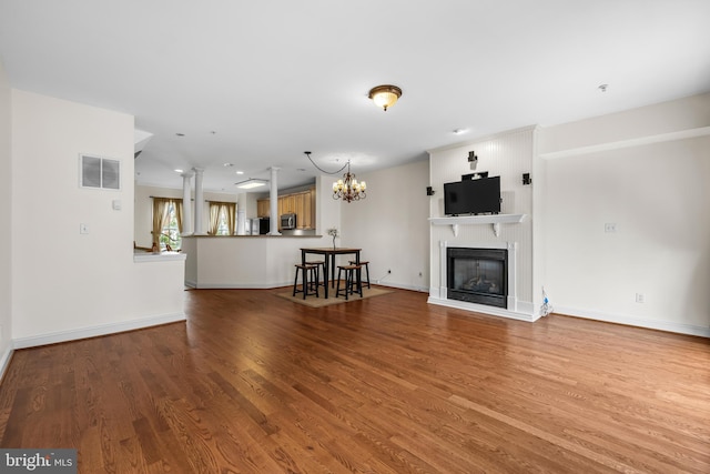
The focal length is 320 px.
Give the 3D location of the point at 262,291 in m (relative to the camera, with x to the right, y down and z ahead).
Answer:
(-1.90, 1.11, 6.52)

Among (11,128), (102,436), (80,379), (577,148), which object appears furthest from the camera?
(577,148)

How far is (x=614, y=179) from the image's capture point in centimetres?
416

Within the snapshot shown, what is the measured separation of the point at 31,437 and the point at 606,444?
323 cm

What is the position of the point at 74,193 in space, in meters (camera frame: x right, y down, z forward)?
(-3.08, -0.48, 3.50)

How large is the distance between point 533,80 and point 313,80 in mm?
2145

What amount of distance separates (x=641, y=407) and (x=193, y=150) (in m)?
6.47

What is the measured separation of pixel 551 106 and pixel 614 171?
1362 millimetres

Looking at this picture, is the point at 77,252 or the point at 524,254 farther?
the point at 524,254

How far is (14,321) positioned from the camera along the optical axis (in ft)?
10.4

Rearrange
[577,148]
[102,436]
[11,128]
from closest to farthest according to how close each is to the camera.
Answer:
[102,436]
[11,128]
[577,148]

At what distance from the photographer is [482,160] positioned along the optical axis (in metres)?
4.88

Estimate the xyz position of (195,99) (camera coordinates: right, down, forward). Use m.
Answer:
(-1.75, -1.51, 3.50)

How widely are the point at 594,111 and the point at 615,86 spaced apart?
69 centimetres

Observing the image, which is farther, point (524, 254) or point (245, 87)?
point (524, 254)

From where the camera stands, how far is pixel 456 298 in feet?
16.9

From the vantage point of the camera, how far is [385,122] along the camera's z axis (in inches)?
167

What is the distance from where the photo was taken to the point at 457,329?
3.94 meters

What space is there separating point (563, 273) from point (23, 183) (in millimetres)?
6578

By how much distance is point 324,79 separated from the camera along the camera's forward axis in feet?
10.0

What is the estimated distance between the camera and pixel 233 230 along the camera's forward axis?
11.2 meters

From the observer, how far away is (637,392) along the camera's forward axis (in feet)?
7.74

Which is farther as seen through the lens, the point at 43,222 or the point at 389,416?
the point at 43,222
